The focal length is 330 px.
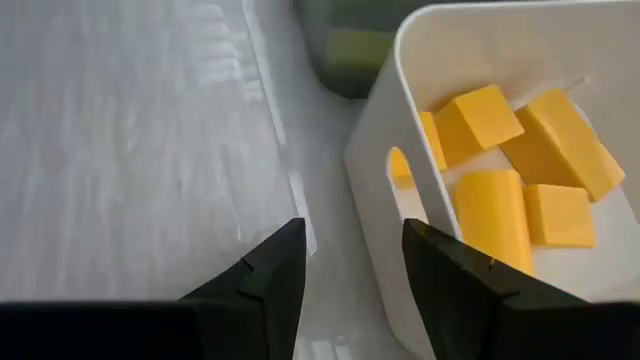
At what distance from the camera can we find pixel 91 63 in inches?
6.68

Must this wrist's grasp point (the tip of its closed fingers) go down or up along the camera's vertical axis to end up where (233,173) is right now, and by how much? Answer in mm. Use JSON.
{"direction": "up", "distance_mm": 23}

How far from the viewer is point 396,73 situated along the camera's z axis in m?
0.110

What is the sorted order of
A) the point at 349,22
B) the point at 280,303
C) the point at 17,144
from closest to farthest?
the point at 280,303, the point at 17,144, the point at 349,22

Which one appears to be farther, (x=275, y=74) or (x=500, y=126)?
(x=275, y=74)

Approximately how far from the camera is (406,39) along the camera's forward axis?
12.0 cm

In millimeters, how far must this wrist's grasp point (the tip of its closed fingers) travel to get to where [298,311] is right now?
29

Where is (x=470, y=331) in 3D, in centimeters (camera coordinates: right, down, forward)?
(3.1, 3.1, 6.6)

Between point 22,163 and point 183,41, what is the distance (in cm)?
10.0

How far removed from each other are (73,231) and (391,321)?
0.505 feet

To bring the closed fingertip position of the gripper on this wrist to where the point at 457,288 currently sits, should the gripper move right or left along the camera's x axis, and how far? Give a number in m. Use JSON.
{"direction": "right", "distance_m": 0.020}

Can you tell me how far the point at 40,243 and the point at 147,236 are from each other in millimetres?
44

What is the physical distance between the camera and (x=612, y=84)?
0.199 metres

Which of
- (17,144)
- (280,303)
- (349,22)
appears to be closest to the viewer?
(280,303)

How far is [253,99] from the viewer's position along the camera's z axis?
18.3 centimetres

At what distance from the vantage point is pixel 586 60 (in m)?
0.181

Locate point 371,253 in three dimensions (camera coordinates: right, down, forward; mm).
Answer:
(26, 36, 164)

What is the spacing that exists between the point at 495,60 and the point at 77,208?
212 mm

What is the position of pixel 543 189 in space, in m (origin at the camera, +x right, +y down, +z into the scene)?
(0.113, 0.004, 0.163)

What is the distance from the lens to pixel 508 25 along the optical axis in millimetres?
136

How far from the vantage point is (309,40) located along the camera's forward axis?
192 mm

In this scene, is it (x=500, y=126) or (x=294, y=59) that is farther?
(x=294, y=59)

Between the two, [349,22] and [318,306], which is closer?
[318,306]

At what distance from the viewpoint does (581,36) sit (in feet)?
0.523

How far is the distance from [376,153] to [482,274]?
77 millimetres

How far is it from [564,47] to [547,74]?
23 millimetres

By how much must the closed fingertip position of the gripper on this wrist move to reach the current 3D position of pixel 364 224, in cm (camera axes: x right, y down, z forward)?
(1.2, 0.3, 5.7)
